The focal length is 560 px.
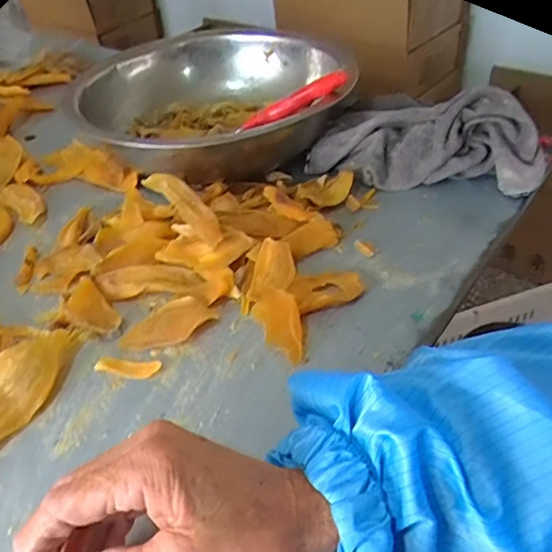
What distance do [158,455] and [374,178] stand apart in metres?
0.355

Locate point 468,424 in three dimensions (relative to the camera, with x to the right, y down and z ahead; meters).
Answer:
(0.091, 0.071, 0.266)

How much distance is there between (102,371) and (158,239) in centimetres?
12.5

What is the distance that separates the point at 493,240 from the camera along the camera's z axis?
0.458 m

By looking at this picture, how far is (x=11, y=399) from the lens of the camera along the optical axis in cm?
35.2

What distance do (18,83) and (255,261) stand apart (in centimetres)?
51.8

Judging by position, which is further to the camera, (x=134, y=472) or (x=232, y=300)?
(x=232, y=300)

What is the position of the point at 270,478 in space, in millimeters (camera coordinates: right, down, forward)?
(-2, 89, 246)

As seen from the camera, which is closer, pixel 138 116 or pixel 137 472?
pixel 137 472

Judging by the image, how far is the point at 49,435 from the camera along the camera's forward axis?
0.347 metres

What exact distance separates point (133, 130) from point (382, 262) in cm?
33.3

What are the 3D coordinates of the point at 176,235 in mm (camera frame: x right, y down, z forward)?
(-84, -34, 472)

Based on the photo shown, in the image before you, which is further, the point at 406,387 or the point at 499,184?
the point at 499,184

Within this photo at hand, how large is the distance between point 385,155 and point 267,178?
117 millimetres

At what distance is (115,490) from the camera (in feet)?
0.733

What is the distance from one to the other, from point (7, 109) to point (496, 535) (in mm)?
689

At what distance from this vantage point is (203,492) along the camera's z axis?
226 mm

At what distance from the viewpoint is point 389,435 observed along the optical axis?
0.242 m

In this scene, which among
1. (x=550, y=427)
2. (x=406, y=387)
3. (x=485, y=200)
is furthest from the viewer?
(x=485, y=200)

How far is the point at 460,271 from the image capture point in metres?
0.421

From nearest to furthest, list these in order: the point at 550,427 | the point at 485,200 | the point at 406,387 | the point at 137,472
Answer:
1. the point at 137,472
2. the point at 550,427
3. the point at 406,387
4. the point at 485,200

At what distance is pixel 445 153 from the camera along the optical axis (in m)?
0.499

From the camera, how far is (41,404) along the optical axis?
1.178ft
